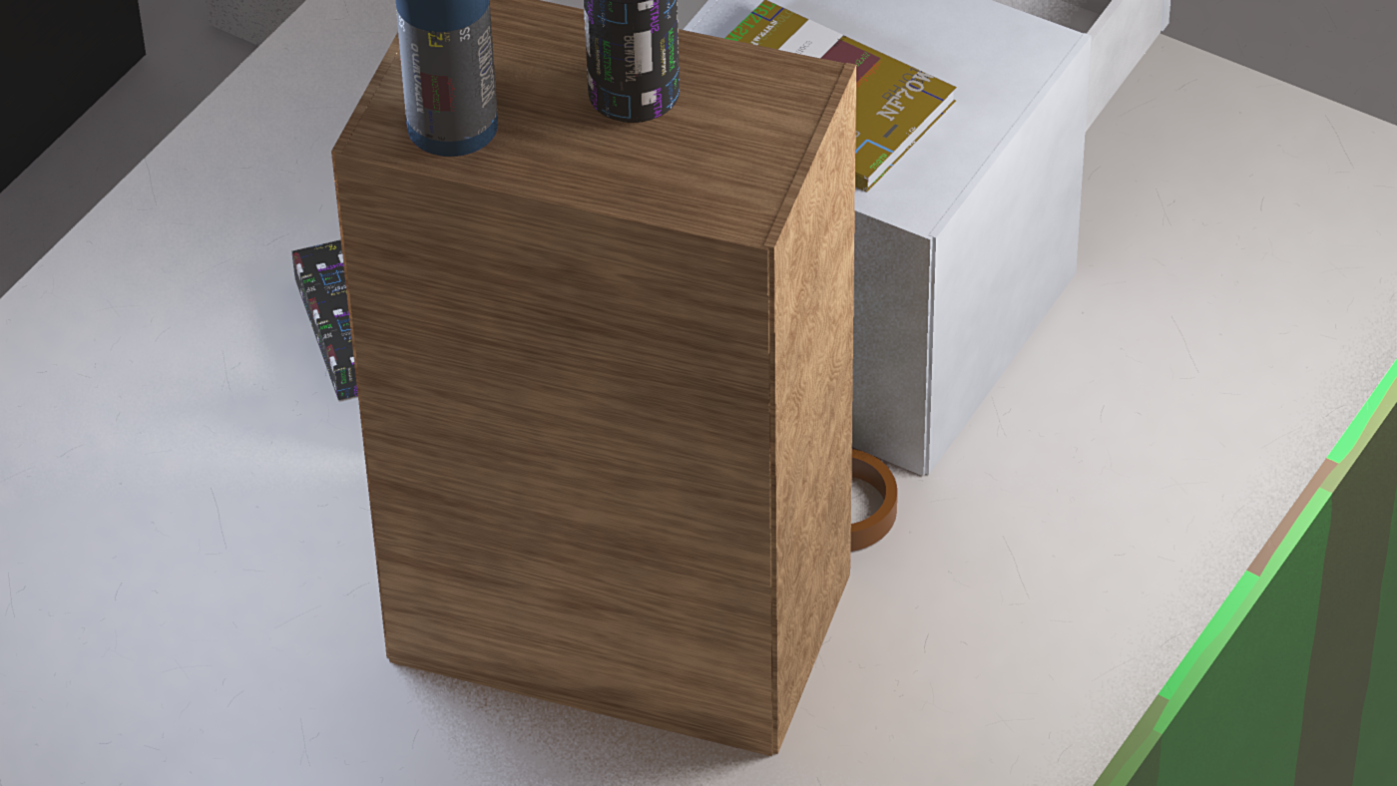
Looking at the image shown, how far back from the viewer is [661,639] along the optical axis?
3363mm

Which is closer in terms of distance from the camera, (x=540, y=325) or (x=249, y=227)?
(x=540, y=325)

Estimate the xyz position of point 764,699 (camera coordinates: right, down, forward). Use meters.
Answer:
(0.052, 0.239, 3.375)

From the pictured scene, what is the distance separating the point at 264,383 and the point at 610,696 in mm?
479

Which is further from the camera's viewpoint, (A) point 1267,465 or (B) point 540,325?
(A) point 1267,465

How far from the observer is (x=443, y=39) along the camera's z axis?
3.00 m

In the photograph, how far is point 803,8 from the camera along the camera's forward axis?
3612 millimetres

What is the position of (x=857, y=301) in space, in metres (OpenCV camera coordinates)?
(0.129, -0.074, 3.518)

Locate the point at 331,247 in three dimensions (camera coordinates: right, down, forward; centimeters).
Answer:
(-31.9, -12.6, 377.0)

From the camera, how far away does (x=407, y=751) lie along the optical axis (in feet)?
11.26

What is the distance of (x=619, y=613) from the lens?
3.36m

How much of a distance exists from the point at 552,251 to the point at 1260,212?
962 millimetres

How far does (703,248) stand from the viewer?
9.951 feet

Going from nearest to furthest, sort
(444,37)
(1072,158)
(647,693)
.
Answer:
(444,37), (647,693), (1072,158)

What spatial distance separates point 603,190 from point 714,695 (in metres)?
0.51

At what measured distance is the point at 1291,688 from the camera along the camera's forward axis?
11.105ft

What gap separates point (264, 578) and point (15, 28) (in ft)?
4.83

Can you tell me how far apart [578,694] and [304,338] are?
1.586 feet

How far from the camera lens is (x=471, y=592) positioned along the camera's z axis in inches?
133.75

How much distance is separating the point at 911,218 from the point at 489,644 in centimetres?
47.6

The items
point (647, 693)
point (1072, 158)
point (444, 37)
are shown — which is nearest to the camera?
point (444, 37)

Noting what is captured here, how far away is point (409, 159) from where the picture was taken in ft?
10.12

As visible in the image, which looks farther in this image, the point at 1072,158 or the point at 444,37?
the point at 1072,158
